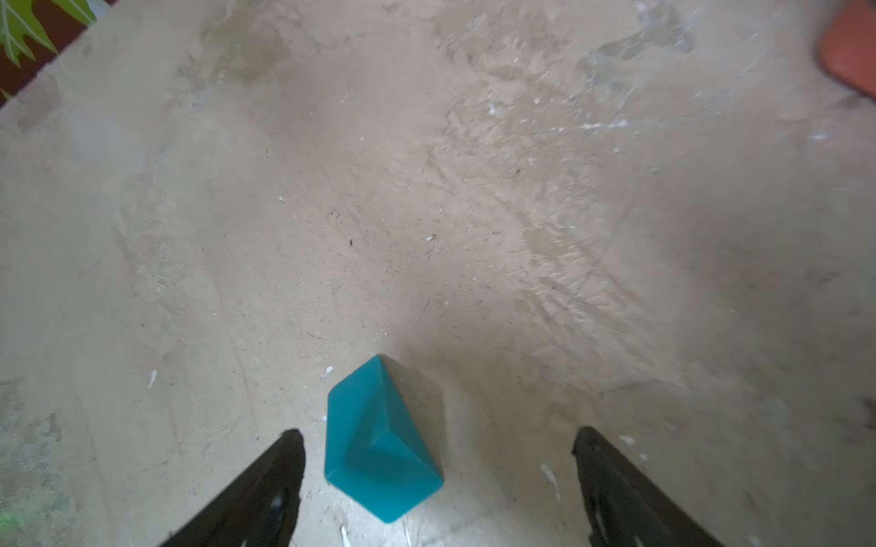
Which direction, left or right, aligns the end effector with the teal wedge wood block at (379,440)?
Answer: left
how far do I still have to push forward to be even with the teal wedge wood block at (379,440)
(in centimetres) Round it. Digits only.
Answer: 1
